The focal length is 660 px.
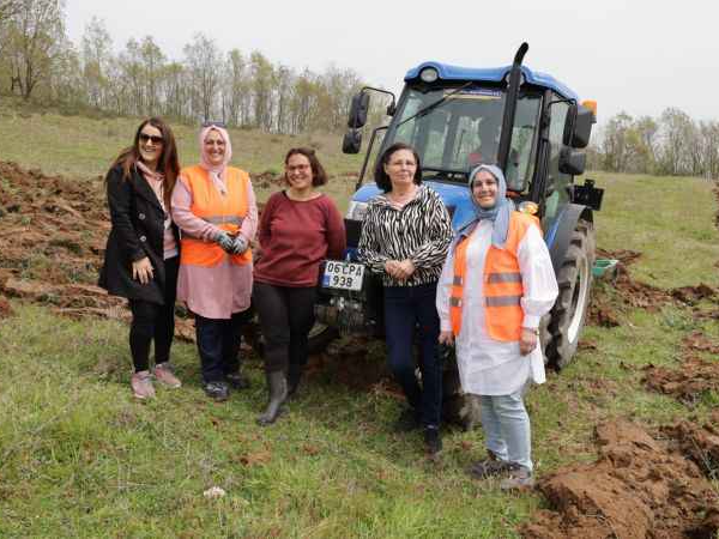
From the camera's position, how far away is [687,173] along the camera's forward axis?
47.8m

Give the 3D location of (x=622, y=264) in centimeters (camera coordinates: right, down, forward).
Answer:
(467, -10, 1155)

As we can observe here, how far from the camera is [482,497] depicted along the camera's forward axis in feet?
12.2

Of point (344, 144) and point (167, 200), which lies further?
point (344, 144)

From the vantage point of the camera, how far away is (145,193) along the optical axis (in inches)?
164

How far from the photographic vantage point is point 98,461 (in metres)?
3.32

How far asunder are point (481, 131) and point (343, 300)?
204 cm

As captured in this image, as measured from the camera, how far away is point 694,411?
5.36 metres

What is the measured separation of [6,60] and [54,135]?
29.4 metres

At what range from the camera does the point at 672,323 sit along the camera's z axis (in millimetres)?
8245

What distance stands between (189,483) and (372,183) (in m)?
3.01

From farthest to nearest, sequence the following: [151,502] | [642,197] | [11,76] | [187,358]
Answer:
1. [11,76]
2. [642,197]
3. [187,358]
4. [151,502]

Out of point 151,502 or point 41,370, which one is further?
point 41,370

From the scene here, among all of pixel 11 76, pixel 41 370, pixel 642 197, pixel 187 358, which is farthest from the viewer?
pixel 11 76

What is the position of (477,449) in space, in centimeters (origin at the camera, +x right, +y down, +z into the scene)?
(81, 123, 448)

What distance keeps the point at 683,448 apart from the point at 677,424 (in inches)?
15.4

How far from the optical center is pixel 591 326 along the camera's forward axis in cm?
792

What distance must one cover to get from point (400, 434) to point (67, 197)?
9423mm

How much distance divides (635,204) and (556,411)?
17754 mm

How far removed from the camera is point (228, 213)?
4.46m

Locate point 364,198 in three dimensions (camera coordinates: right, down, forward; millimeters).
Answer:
(44, -561, 5194)

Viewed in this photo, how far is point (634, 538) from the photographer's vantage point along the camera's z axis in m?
3.27
